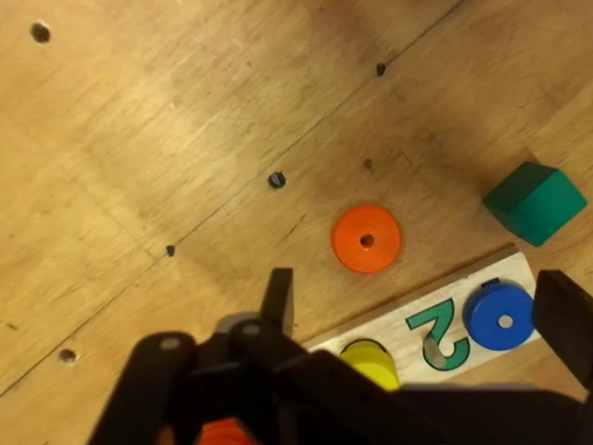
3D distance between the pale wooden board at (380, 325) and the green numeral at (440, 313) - 3.4 centimetres
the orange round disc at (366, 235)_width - 3.7 centimetres
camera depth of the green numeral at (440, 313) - 24.9 centimetres
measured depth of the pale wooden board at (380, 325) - 25.1 centimetres
